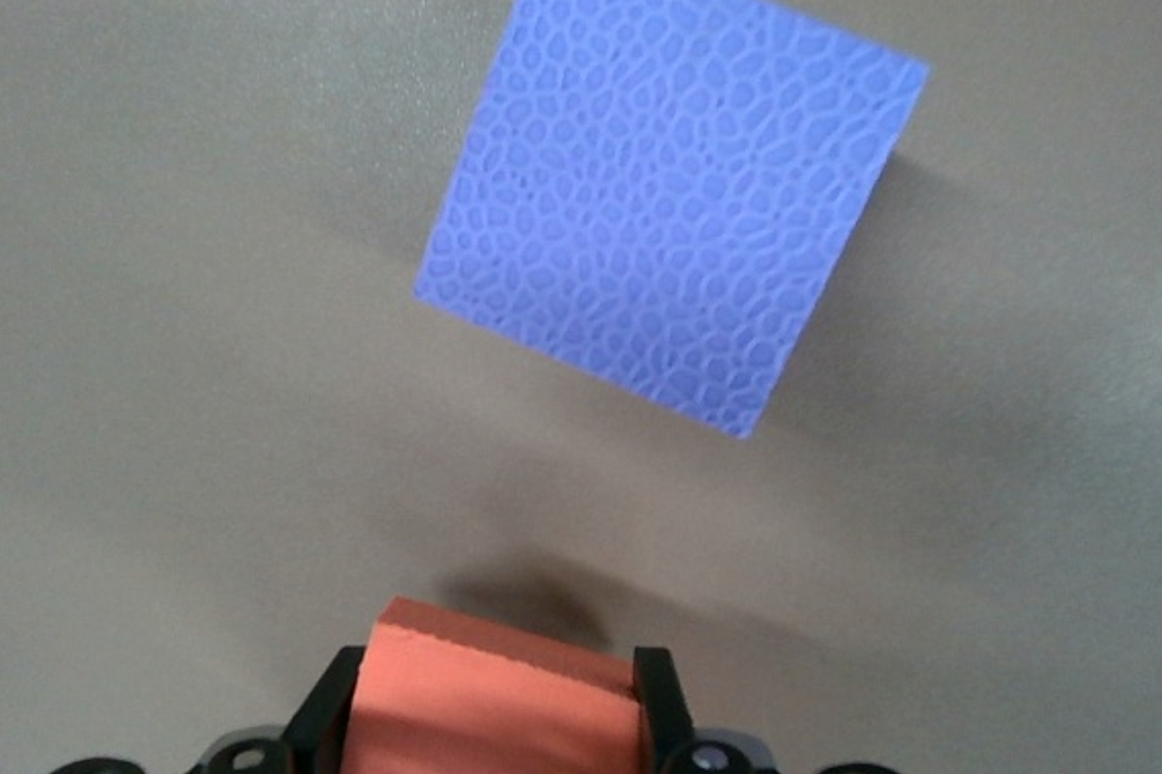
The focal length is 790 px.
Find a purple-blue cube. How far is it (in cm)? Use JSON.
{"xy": [666, 256], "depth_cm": 11.9}
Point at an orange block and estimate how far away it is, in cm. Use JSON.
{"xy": [485, 756], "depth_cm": 13.9}
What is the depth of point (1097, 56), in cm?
15.4
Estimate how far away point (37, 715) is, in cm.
23.8
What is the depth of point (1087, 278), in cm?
16.3
